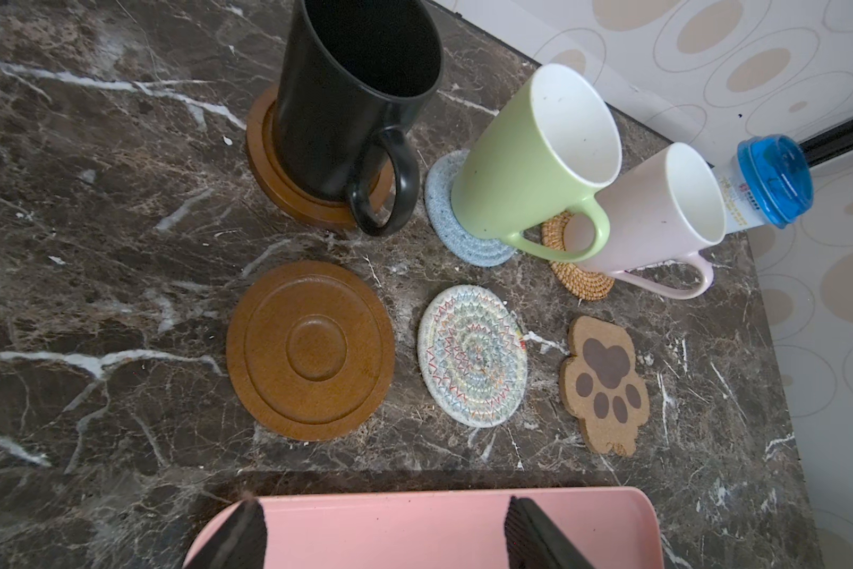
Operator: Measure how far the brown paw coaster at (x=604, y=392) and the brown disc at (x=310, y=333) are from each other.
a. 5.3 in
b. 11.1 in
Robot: b
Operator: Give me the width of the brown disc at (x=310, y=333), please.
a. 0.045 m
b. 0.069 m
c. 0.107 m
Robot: c
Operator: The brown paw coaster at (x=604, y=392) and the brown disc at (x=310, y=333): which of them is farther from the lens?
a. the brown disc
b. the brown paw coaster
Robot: b
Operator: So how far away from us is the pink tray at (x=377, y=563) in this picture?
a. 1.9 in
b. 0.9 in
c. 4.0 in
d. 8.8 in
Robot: d
